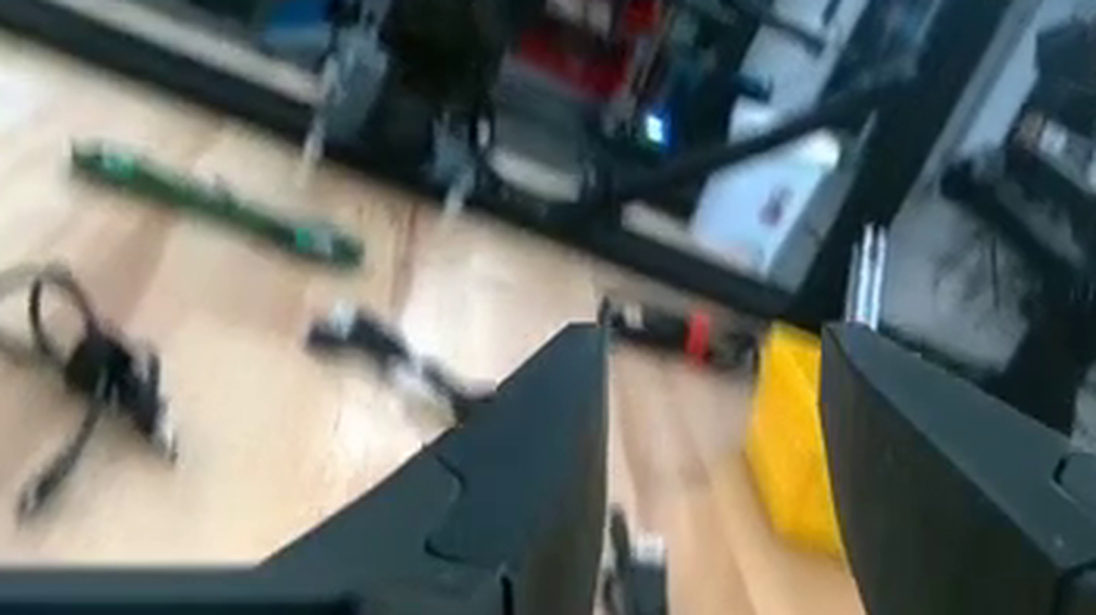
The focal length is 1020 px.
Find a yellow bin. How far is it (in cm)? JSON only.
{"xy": [785, 429], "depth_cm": 54.4}
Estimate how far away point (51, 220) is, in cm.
49.6
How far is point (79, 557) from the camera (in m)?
0.320
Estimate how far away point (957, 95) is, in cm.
79.3
